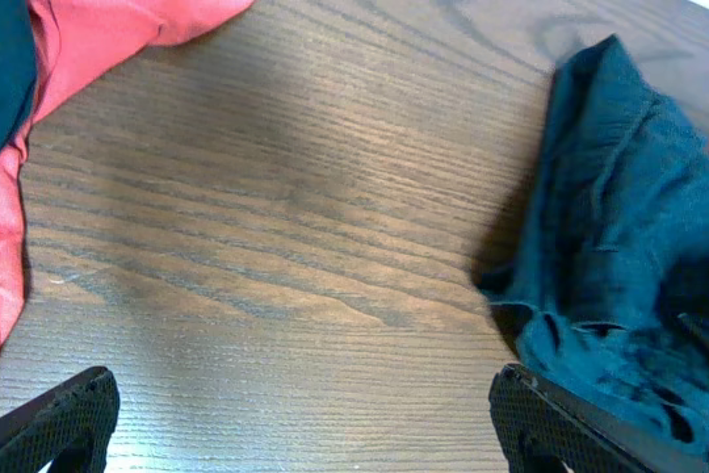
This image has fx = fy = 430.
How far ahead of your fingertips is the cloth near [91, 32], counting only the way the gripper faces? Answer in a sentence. Only counting the approach direction, the cloth near [91, 32] is forward of the fingertip plane by 17.8 cm.
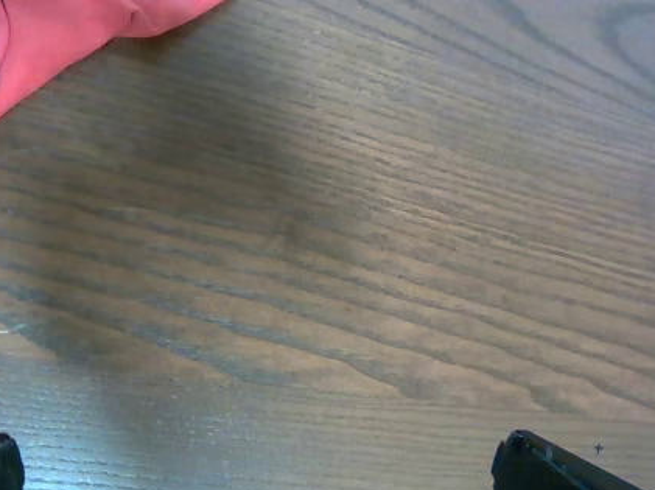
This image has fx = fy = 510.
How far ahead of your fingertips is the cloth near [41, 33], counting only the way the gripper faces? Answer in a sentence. Only counting the approach direction, the cloth near [41, 33] is forward of the fingertip plane by 16.5 cm.
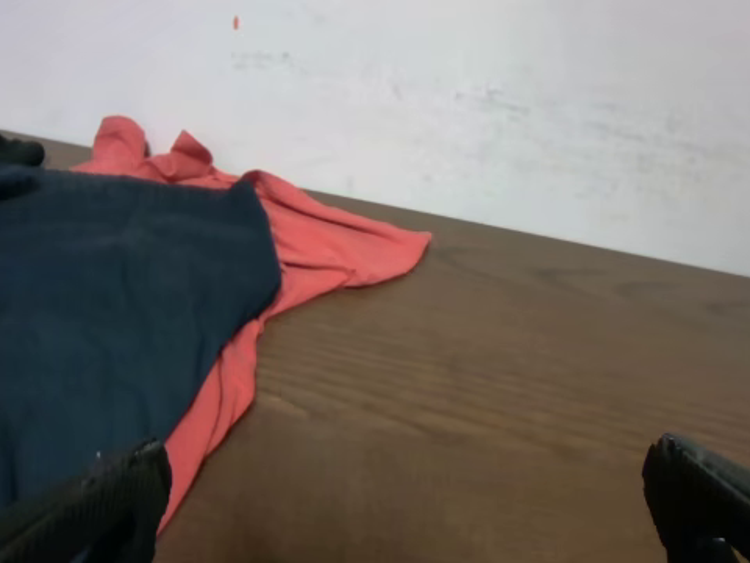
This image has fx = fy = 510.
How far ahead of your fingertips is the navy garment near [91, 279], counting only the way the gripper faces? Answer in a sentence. Only counting the approach direction, the navy garment is forward of the fingertip plane by 21.3 cm.
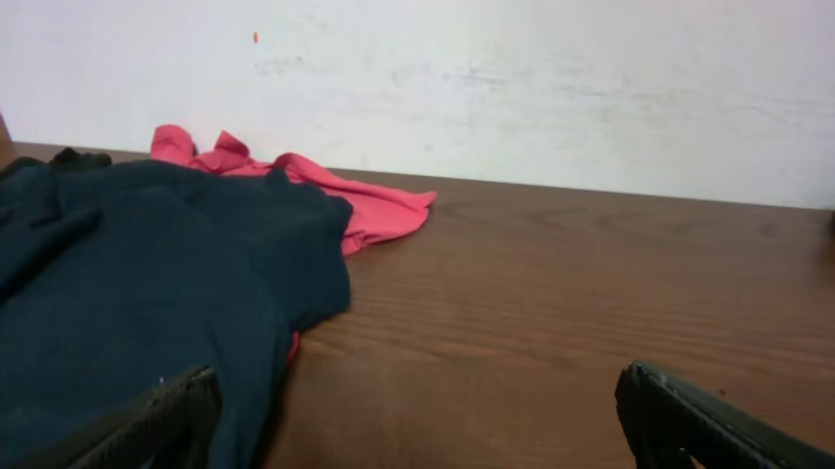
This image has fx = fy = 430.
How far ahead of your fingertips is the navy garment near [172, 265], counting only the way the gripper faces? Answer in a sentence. Only counting the approach direction, the navy garment near [172, 265] is forward of the fingertip plane by 17.7 cm.
